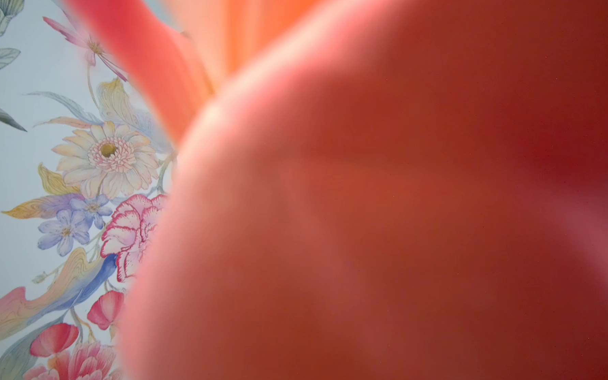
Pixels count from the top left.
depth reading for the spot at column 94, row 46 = 34.6 cm.
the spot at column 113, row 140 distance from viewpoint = 35.4 cm.
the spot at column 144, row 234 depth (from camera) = 37.9 cm.
